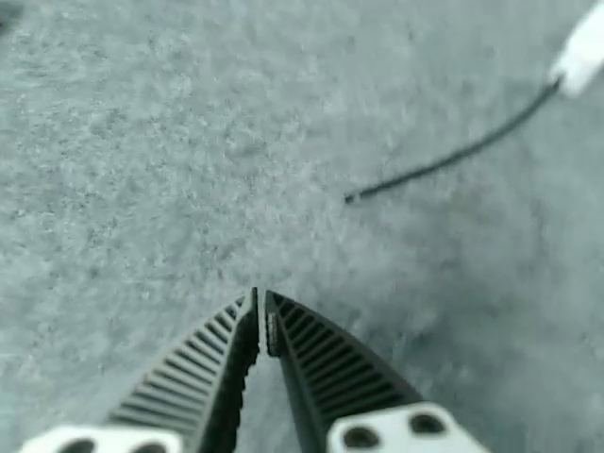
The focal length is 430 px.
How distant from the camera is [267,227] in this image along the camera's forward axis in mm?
187

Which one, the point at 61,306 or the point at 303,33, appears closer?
the point at 61,306

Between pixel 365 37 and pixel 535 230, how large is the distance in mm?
137

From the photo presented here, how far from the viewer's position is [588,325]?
0.559 feet

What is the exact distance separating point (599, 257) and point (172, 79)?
0.219 metres

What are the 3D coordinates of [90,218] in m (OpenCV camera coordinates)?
(-0.093, -0.004, 0.189)

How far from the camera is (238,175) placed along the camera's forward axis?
19.8cm

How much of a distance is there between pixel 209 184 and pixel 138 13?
125 mm

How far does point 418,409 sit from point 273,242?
116mm

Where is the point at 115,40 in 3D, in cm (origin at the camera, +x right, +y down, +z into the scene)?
(-10.2, -10.3, 23.6)

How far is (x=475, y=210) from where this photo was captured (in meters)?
0.192

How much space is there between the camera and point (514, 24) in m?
0.247

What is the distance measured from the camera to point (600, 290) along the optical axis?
0.579ft

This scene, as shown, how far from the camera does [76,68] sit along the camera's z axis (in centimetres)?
22.6

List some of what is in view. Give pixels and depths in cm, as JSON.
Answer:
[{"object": "lone plug", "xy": [580, 57], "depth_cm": 20.4}]

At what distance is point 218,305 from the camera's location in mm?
173

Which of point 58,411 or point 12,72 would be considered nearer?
point 58,411
